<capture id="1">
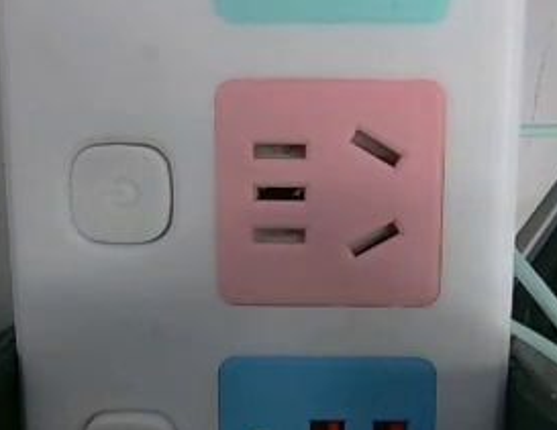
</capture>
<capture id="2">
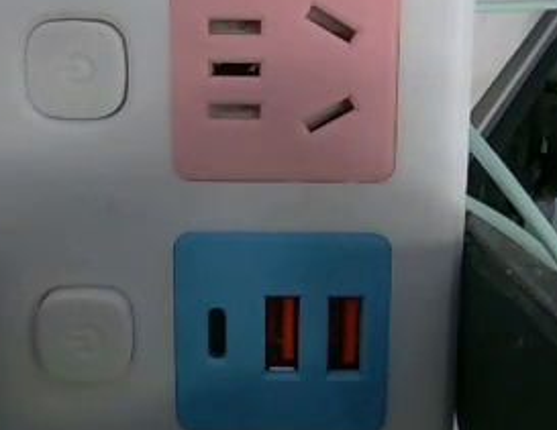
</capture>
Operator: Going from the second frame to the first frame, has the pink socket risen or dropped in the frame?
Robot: dropped
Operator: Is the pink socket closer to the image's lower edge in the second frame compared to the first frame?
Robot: no
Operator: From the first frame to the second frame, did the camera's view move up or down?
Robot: down
